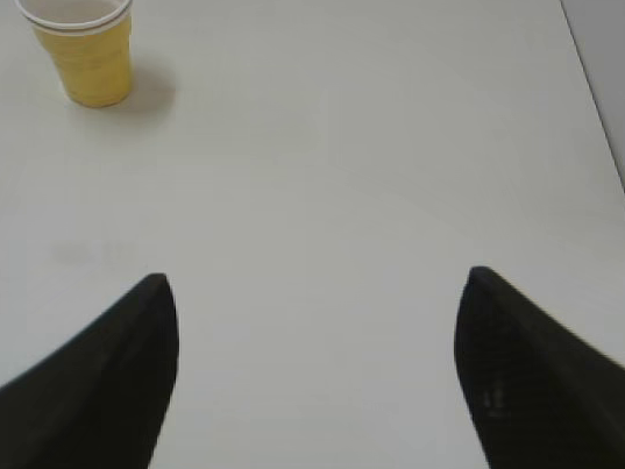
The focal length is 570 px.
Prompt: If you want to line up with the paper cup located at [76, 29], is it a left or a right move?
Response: left

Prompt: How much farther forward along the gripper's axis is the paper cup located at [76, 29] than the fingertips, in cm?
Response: 26.2 cm

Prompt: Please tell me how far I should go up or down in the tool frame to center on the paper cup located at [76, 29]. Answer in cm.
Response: up 2.3 cm

